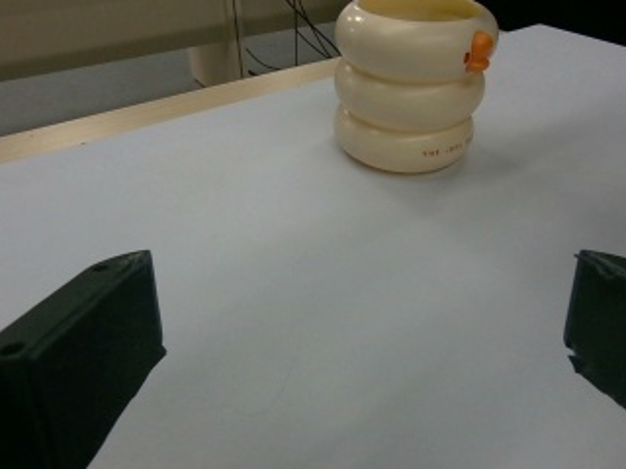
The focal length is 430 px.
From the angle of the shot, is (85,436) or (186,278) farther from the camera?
(186,278)

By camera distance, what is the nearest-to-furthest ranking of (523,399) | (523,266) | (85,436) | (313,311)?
(85,436) → (523,399) → (313,311) → (523,266)

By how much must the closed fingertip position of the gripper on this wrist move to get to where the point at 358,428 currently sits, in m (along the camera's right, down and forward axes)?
(0.005, 0.071, 0.056)

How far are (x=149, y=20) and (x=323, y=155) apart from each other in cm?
147.5

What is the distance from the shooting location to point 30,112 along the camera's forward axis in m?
1.893

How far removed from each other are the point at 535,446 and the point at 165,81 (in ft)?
7.816

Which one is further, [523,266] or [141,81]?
[141,81]

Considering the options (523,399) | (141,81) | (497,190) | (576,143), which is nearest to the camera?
(523,399)

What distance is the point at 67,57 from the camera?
1.426m

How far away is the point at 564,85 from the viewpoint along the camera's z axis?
0.429 m

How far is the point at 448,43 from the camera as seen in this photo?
0.238 meters

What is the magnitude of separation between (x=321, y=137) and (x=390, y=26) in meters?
0.117

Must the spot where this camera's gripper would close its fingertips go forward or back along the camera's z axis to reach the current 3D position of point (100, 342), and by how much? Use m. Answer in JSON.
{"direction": "back", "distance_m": 0.042}

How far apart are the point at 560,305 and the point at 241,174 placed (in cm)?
21.8

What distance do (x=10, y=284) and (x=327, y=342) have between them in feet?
0.560

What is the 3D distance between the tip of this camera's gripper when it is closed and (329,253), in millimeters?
133

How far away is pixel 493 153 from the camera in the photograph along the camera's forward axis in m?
0.331

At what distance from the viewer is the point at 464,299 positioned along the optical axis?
0.720 feet

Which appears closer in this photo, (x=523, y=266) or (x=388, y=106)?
(x=523, y=266)

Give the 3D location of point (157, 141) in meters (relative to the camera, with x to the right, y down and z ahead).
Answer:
(-0.124, -0.074, 0.344)

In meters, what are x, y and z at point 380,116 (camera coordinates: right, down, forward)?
(0.044, -0.078, 0.278)

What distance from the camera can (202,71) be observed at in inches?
81.66

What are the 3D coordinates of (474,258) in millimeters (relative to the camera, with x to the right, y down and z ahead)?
(93, 14, 242)

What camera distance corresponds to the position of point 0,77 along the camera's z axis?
136.2 centimetres

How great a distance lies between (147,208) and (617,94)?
0.449 metres

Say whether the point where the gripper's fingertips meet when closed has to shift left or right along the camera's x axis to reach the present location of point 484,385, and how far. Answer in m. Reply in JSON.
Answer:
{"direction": "right", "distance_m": 0.061}

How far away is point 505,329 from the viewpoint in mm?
205
